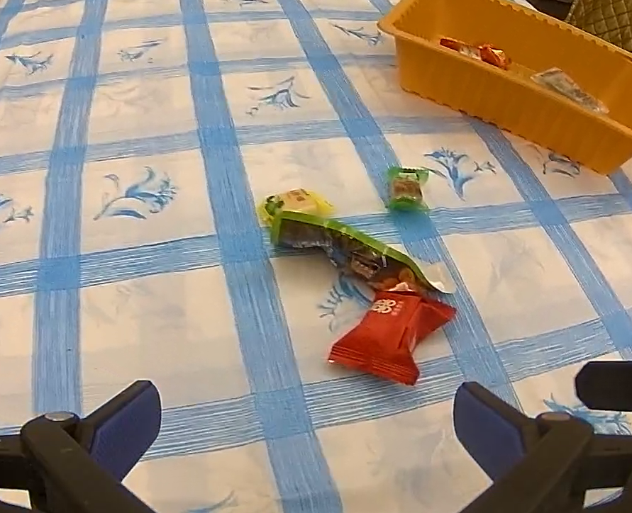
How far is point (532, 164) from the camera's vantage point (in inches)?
16.75

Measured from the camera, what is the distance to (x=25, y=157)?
361 mm

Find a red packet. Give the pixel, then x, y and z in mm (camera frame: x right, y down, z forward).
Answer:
(393, 336), at (40, 41, 268)

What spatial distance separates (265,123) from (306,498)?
0.287 meters

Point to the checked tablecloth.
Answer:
[123, 110]

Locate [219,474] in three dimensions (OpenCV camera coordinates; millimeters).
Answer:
(-46, 104, 235)

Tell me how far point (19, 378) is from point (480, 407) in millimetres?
241

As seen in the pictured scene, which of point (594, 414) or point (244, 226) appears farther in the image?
point (244, 226)

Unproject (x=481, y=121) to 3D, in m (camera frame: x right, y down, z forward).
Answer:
(0.152, -0.124, 0.458)

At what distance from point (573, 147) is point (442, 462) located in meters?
0.315

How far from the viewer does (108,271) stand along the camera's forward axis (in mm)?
304

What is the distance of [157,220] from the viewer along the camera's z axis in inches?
13.13

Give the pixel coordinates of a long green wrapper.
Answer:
(347,251)

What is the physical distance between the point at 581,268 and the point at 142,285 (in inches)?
11.87

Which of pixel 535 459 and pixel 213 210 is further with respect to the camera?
pixel 213 210

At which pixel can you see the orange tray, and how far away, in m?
[528,110], 0.419 m

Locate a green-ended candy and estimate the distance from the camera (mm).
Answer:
(407, 188), 362 mm

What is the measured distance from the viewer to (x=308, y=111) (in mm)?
431

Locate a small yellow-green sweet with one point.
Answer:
[297, 203]

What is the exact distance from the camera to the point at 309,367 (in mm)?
279

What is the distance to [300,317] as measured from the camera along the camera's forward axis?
11.79 inches

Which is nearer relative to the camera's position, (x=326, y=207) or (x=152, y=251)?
(x=152, y=251)

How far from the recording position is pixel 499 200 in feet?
1.273
